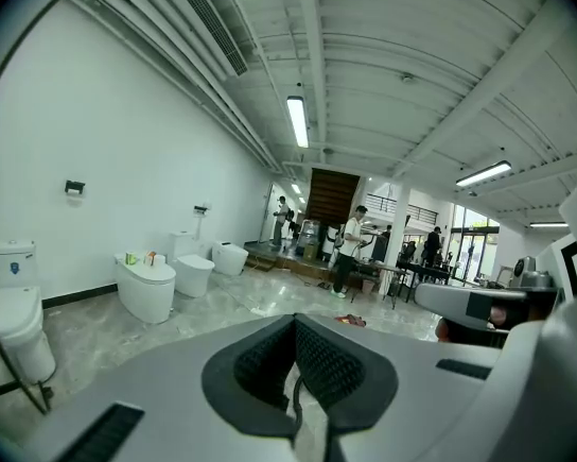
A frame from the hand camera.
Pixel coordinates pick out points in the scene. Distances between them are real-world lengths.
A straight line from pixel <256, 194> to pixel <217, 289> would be two hundred eighty-three centimetres long.
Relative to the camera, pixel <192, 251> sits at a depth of two hundred eight centimetres.
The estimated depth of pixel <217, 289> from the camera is two hundred fifteen centimetres.
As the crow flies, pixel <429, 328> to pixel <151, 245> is four hundred twenty-five centimetres.
